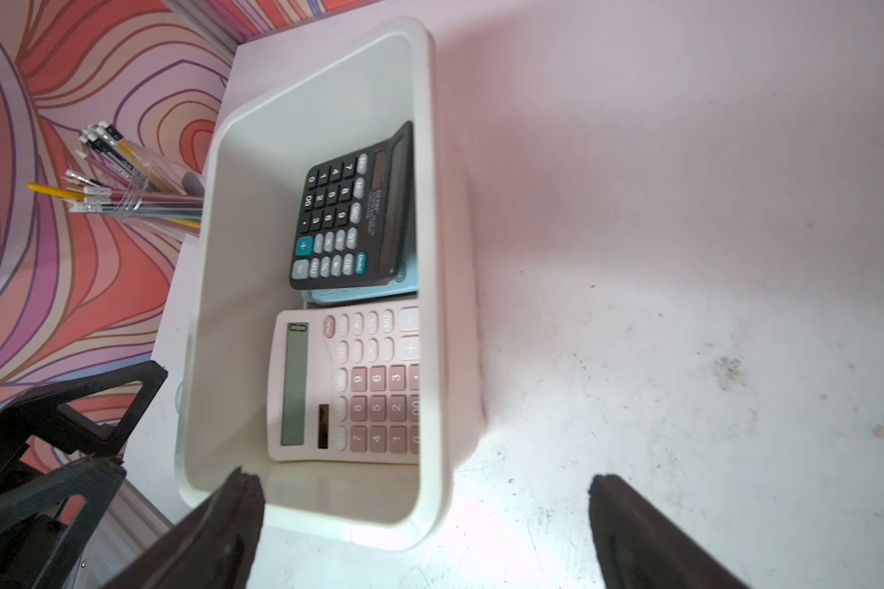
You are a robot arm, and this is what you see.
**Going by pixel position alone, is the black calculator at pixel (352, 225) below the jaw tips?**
no

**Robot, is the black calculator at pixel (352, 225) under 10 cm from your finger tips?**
no

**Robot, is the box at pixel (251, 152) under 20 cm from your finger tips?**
no

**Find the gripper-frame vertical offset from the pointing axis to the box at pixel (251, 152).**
up: 6.2 cm

